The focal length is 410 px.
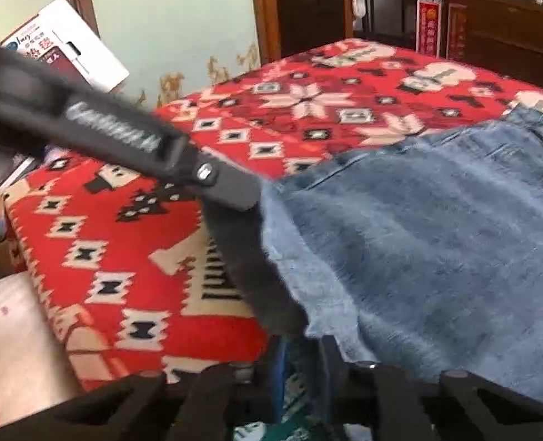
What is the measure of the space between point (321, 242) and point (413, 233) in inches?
2.08

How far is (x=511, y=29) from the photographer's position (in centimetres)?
143.2

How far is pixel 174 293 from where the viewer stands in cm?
22.8

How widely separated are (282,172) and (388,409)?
25.3cm

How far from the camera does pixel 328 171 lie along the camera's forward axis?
0.280 m

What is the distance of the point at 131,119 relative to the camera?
111mm

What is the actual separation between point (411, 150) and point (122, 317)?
225 millimetres

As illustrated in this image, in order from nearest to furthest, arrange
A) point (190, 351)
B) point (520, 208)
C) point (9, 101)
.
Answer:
point (9, 101)
point (190, 351)
point (520, 208)

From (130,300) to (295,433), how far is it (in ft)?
0.413

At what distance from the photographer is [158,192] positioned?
0.311 m

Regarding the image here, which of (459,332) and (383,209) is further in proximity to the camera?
(383,209)

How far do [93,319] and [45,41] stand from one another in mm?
1063

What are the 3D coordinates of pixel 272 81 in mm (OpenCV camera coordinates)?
(-1, -169, 481)

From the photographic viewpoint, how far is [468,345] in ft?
0.538

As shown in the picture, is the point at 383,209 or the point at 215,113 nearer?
the point at 383,209

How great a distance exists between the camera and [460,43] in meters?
1.685

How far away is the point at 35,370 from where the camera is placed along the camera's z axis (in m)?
0.206

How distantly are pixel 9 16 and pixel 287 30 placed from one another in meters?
1.728

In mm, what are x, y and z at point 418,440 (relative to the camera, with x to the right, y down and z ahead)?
(24, 36, 58)

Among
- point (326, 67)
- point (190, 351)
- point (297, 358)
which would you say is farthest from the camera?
point (326, 67)

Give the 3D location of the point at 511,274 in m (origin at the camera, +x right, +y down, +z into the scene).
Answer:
(0.125, 0.027, 0.188)

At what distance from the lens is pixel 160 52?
1.326m
